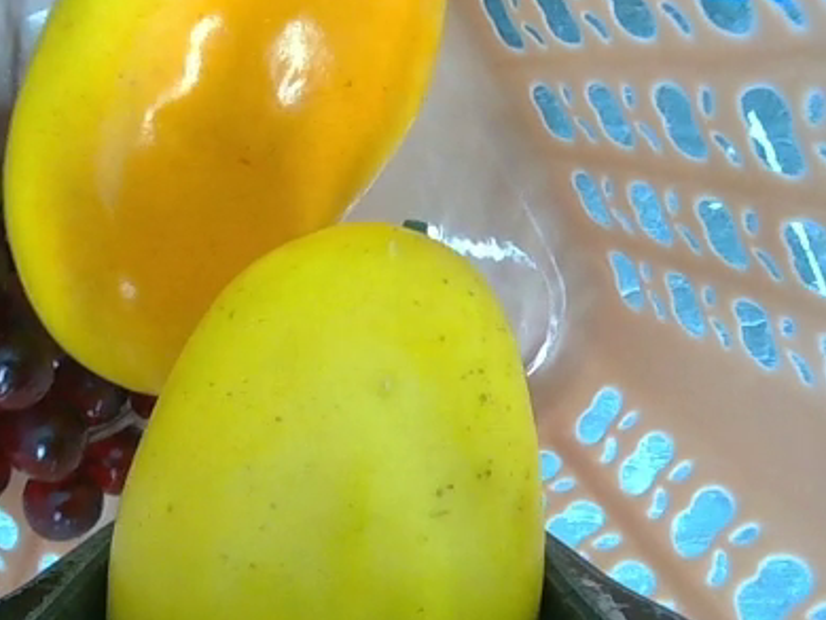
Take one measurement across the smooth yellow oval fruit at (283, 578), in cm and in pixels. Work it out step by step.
Physical size ≈ 5.5 cm
Edge pixels: (111, 576), (541, 582)
Size in pixels = sqrt((541 - 111)^2 + (582 - 576)^2) = 430 px
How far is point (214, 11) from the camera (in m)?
0.13
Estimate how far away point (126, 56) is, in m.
0.13
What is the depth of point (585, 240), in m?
0.21
